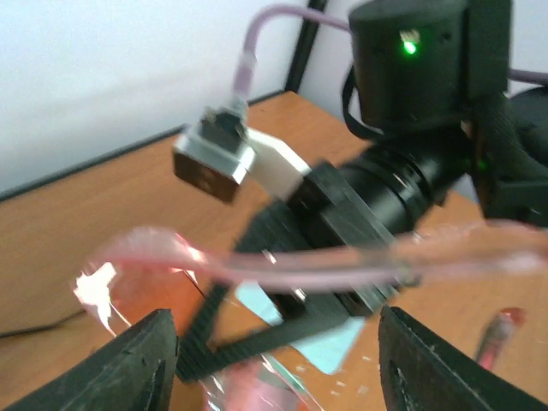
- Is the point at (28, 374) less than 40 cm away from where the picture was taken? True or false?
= true
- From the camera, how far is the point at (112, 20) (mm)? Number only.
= 402
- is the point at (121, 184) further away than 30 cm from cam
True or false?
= true
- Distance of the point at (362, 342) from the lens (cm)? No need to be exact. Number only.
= 38
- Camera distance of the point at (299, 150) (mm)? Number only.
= 621
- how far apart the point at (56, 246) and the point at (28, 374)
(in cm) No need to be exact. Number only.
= 14
